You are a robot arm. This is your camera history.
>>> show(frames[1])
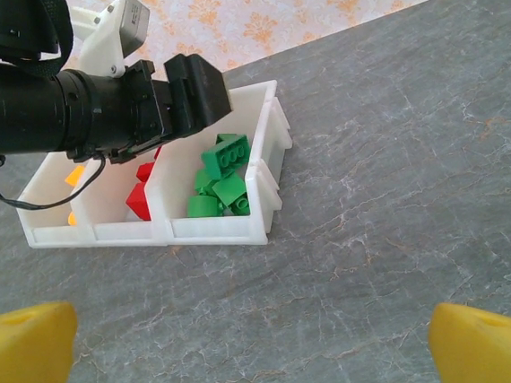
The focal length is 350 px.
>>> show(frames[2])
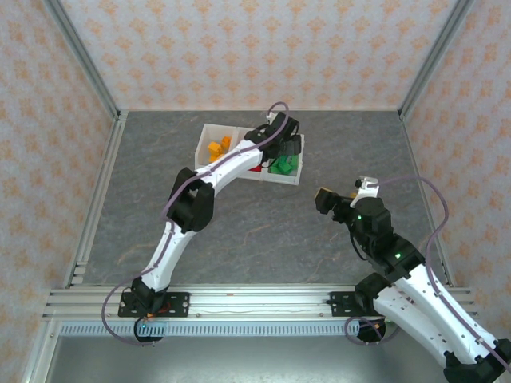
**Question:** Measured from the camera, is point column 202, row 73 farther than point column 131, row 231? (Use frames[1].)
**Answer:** nope

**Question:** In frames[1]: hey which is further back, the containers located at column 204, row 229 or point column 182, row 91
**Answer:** the containers located at column 204, row 229

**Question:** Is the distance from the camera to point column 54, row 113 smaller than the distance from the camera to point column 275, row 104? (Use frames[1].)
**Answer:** yep

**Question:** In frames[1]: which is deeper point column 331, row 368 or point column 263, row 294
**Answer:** point column 263, row 294

